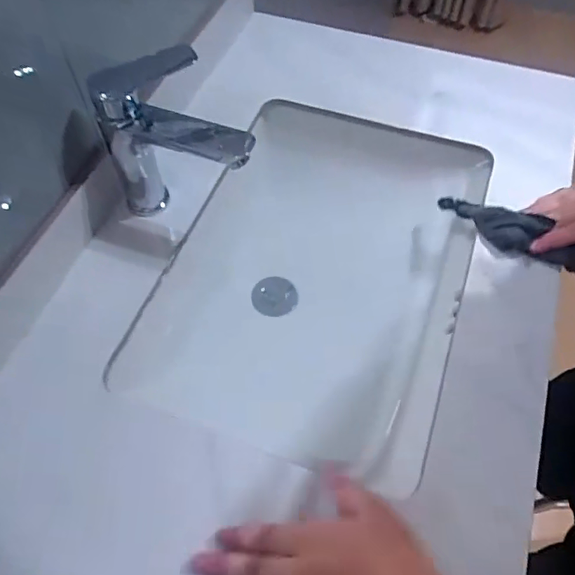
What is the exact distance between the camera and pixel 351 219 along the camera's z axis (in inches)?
28.13

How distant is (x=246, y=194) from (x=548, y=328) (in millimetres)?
397

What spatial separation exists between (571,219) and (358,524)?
0.387 meters

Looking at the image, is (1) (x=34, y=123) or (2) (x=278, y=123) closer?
(1) (x=34, y=123)

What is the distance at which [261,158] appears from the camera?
2.288 feet

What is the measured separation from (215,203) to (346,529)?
45.0cm

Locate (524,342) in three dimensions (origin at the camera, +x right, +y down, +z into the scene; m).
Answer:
(0.227, 0.053, 0.504)

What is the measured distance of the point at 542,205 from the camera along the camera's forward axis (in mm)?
580

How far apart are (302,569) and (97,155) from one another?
419 mm

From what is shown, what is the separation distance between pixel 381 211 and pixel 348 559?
453mm

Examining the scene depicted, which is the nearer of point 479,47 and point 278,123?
point 278,123

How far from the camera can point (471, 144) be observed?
2.168 feet

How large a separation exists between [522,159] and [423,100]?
0.495 feet

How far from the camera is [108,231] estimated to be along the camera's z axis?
1.839 ft

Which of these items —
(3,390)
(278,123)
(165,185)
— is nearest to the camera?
(3,390)

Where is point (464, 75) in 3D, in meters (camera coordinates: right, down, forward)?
(0.240, -0.288, 0.719)

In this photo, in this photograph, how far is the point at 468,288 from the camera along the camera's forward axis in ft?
1.764

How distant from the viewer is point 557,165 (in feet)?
2.150

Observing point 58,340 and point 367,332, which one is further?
point 367,332

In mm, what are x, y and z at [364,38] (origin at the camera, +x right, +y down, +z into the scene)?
(106, -340, 724)

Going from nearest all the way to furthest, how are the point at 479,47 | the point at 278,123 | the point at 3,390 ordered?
the point at 3,390, the point at 278,123, the point at 479,47

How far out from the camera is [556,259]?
0.554 m

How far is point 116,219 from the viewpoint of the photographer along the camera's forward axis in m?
0.570
